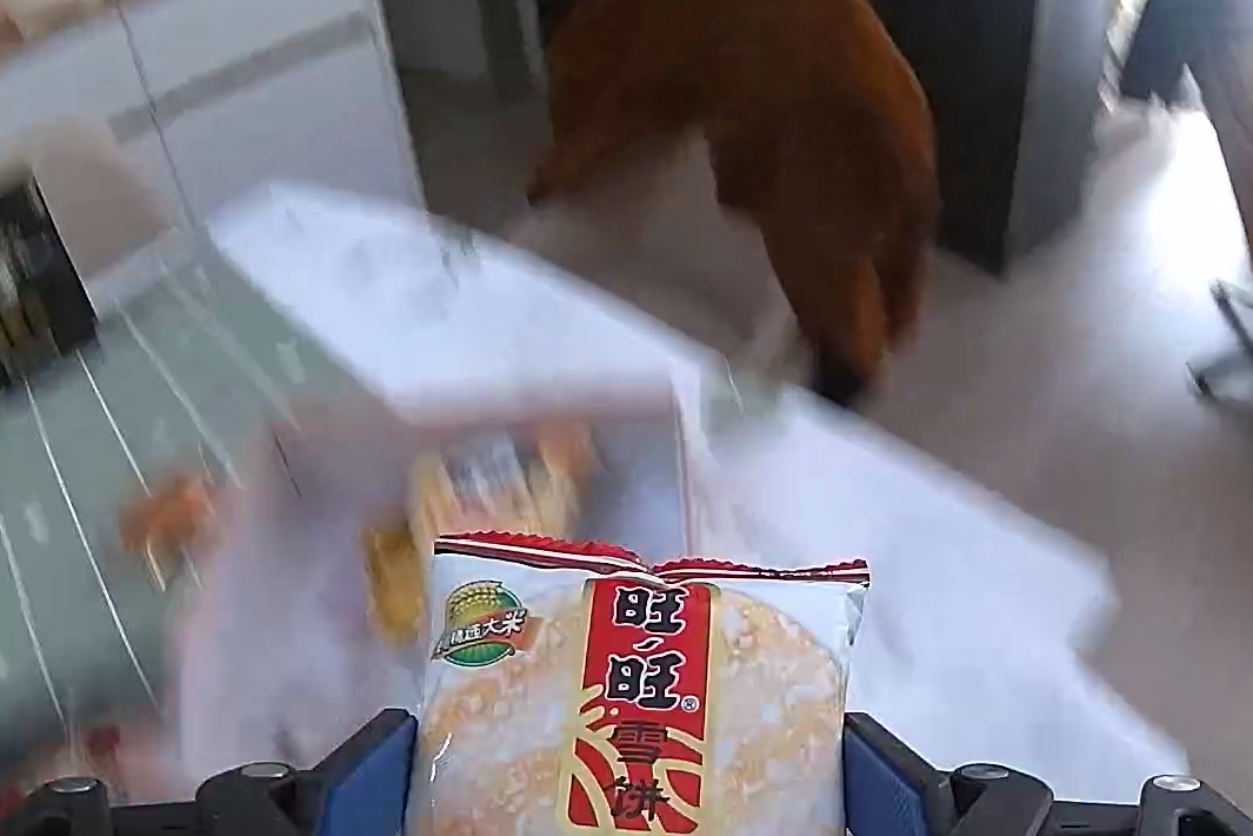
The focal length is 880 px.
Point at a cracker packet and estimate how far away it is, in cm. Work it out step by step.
Pixel: (625, 757)
Edge pixels: (418, 745), (841, 770)
Apparent size = √((841 − 418)² + (770 − 745)²) = 424 px
Actual size ≈ 6.1 cm
Distance from the camera = focal length × actual size ÷ apparent size = 880 × 6.1 ÷ 424 = 12.7 cm
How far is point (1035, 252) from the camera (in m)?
1.992
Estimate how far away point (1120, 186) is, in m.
2.257
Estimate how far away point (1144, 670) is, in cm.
117.9
